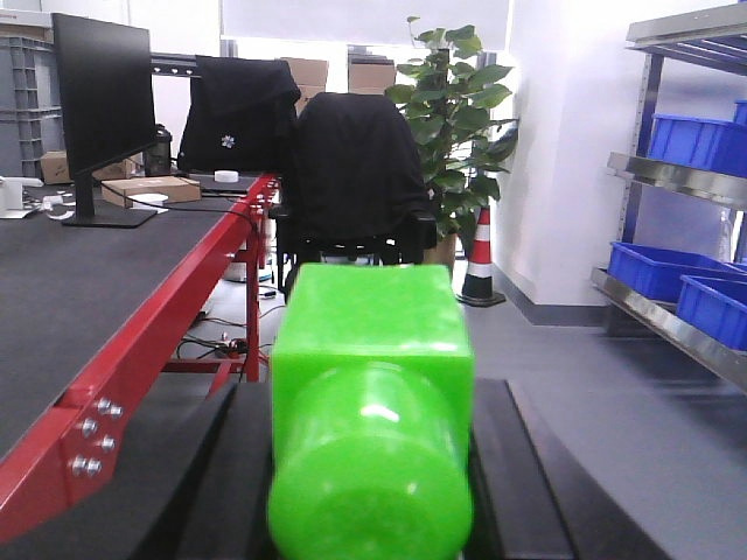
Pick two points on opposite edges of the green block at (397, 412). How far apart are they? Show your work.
Physical span: about 3.1 cm
Edge pixels: (272, 411), (471, 413)
Span in pixels = sqrt((471 - 272)^2 + (413 - 411)^2) = 199 px
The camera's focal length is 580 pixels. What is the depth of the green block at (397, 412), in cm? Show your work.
Distance = focal length * physical span / span in pixels = 580 * 3.1 / 199 = 9.0 cm
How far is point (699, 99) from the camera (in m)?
2.615
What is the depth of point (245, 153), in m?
2.320
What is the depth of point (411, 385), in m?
0.086
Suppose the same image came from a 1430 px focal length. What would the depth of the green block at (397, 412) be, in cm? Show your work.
Distance = focal length * physical span / span in pixels = 1430 * 3.1 / 199 = 22.3 cm
